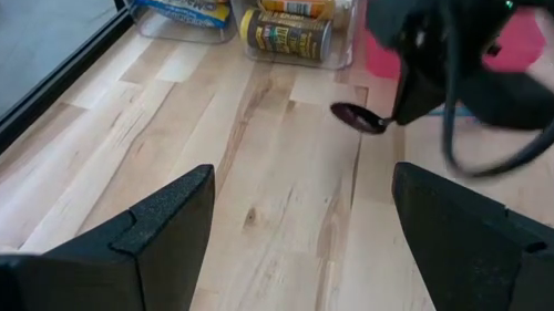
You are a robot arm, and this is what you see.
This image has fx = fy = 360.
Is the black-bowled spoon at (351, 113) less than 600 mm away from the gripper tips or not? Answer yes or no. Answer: Yes
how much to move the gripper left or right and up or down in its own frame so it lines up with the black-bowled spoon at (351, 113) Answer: Right by 71 mm; down by 69 mm
